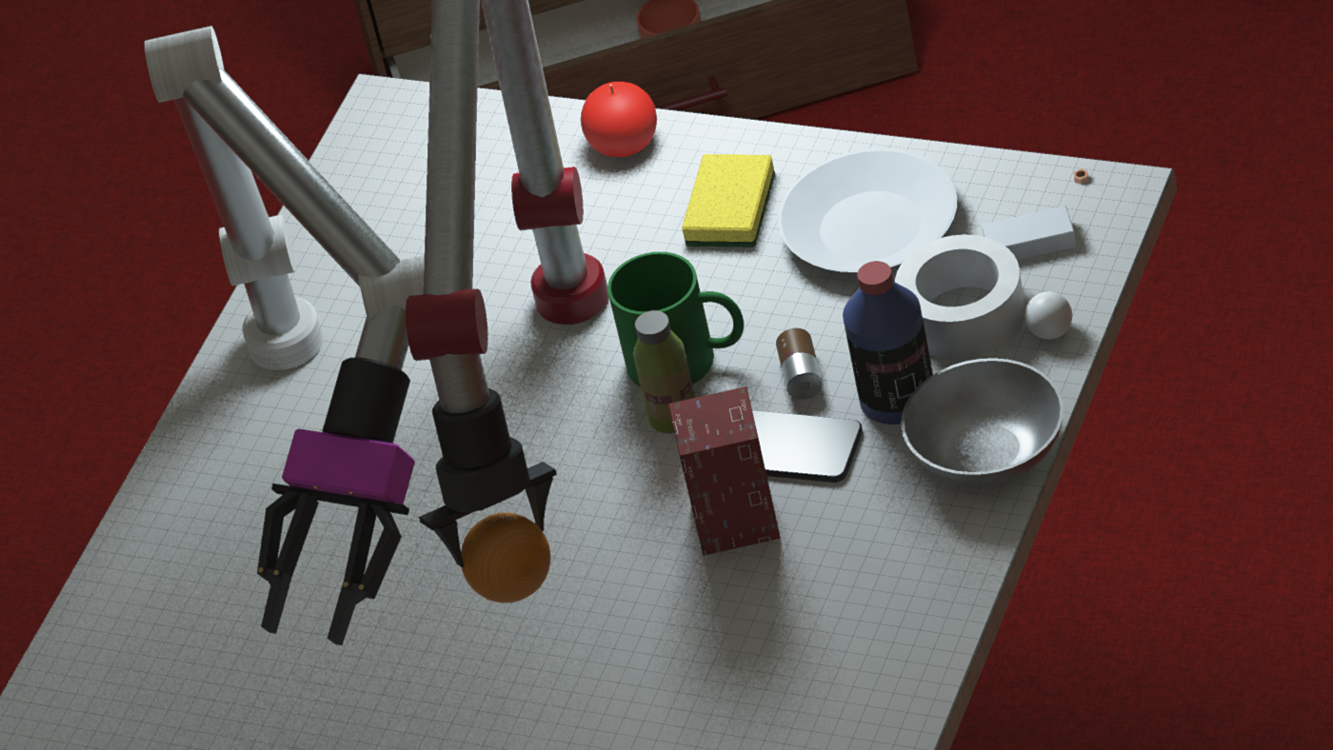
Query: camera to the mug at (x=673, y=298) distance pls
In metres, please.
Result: About 4.50 metres.
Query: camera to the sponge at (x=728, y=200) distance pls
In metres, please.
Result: About 4.61 metres.
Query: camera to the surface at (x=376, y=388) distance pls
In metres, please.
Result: About 4.17 metres.
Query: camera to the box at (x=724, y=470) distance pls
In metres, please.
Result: About 4.25 metres.
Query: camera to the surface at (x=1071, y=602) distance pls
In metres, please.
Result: About 5.12 metres.
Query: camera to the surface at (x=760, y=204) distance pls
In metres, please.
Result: About 4.60 metres.
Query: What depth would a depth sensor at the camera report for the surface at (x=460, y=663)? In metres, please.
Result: About 4.27 metres.
